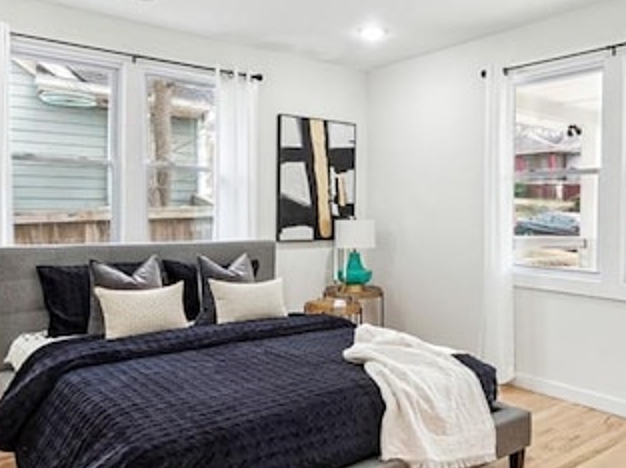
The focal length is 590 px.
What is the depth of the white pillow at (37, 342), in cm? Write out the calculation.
Edges: (14, 371), (76, 336)
True size ~ 39.4 cm
Apparent size = sqrt((76 - 14)**2 + (371 - 336)**2) = 71 px
Depth = focal length * true size / apparent size = 590 * 39.4 / 71 = 327.4 cm
